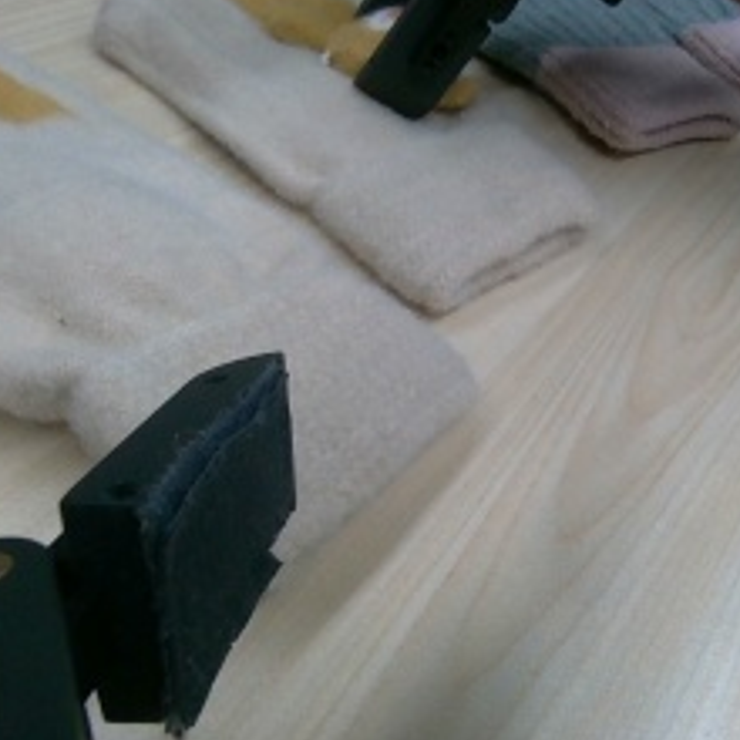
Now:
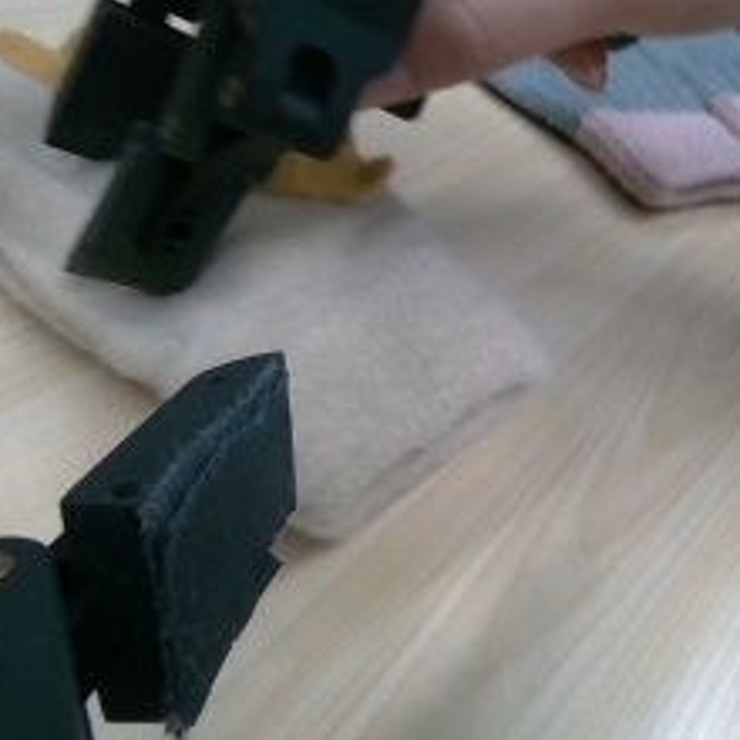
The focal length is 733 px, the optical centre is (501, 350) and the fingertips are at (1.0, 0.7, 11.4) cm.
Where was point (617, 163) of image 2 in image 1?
[581, 105]
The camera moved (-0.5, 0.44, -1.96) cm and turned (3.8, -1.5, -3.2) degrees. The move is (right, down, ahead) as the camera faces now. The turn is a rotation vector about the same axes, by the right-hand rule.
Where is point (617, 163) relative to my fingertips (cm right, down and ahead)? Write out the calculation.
Same point in image 1: (581, 105)
Lens distortion: small
With the camera's turn undone = (581, 105) rotated by (-3.8, 1.5, 3.2) degrees = (611, 162)
Disparity in x = 611 - 617 = -6 px, too small to triangulate
Depth: about 28.8 cm
Right of the camera = (x - centre x) * depth / focal length = (617 - 501) * 28.8 / 733 = 4.6 cm
Down from the camera = (y - centre y) * depth / focal length = (163 - 350) * 28.8 / 733 = -7.3 cm
Offset = (right, down, depth) - fingertips = (4.6, -7.3, 28.8) - (1.0, 0.7, 11.4) = (3.6, -8.0, 17.4) cm
If I closed now, would that point be between the fingertips? no
